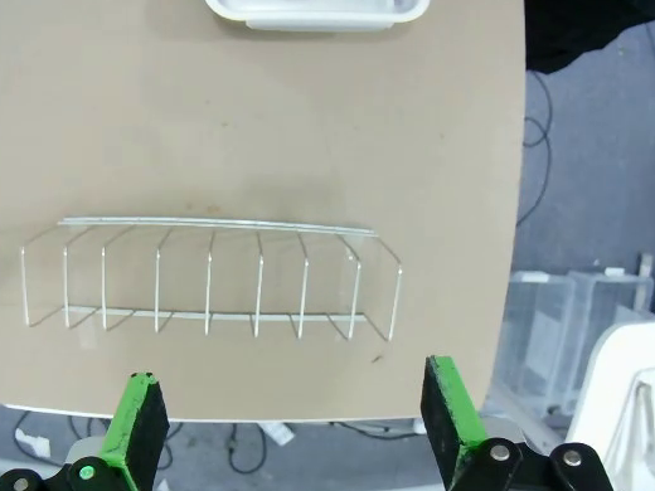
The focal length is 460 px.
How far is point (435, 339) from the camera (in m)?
0.473
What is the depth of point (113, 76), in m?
0.373
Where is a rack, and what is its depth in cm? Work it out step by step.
Position in the image: (355, 280)
Edge pixels: (209, 334), (213, 219)
Size in pixels = sqrt((213 - 209)^2 + (334 - 219)^2) = 115 px
Real size: about 11.2 cm
Depth = focal length * real size / size in pixels = 460 * 11.2 / 115 = 44.8 cm
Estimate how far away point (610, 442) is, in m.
0.564
